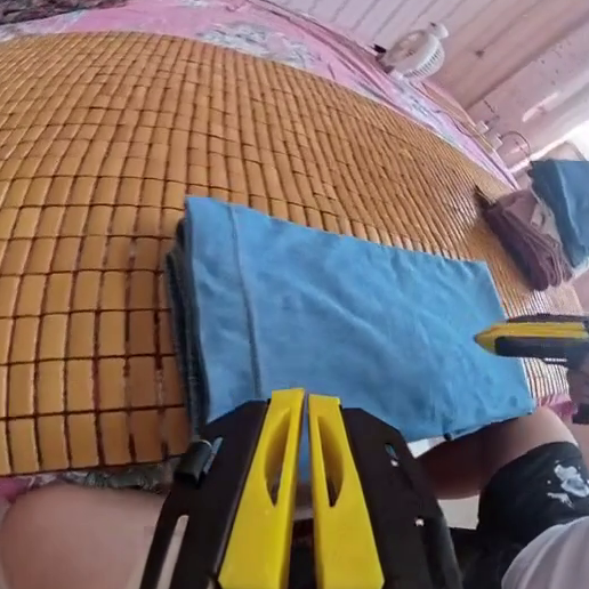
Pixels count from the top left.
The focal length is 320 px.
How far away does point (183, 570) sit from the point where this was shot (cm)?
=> 4.8 centimetres
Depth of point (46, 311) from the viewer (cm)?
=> 23.6 centimetres
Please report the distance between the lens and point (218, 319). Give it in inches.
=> 10.0 inches
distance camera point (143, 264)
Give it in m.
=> 0.297 metres
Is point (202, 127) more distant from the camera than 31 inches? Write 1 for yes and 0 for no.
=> 0
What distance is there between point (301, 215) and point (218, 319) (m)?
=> 0.230 metres
